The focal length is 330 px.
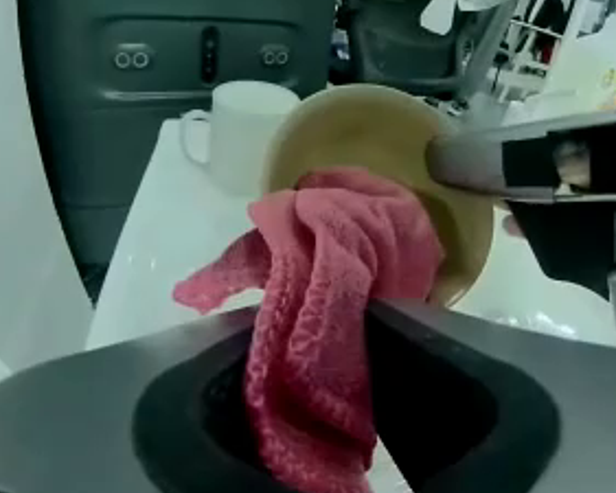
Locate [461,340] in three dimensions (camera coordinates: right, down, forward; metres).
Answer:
(0.036, 0.024, 0.079)

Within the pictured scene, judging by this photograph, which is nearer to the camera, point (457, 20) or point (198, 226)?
point (198, 226)

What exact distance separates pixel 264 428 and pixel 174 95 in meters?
0.513

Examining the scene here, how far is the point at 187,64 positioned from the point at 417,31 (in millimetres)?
745

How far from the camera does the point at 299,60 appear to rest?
0.542 meters

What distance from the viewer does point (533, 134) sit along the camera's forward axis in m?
0.106

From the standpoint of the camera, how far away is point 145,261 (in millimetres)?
244

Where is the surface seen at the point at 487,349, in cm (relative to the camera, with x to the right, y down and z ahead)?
(4.1, 2.6, 7.4)

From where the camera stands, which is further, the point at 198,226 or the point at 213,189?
the point at 213,189

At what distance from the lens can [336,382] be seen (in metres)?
0.094

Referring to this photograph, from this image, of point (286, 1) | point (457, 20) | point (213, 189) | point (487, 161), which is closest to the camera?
point (487, 161)

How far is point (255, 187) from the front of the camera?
32.7 centimetres

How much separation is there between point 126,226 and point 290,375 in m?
0.221

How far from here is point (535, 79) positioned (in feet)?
9.874

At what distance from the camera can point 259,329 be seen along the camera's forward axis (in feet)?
0.301

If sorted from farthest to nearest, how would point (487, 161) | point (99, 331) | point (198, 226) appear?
1. point (198, 226)
2. point (99, 331)
3. point (487, 161)

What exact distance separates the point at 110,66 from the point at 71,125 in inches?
4.58

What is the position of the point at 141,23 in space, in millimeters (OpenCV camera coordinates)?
(-247, -297, 371)

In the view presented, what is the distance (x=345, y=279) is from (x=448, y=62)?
113.9 cm

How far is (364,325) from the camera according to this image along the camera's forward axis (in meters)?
0.102

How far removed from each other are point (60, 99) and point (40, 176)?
118 millimetres

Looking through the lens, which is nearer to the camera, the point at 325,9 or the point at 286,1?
the point at 286,1

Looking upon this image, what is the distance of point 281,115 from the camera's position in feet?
0.899
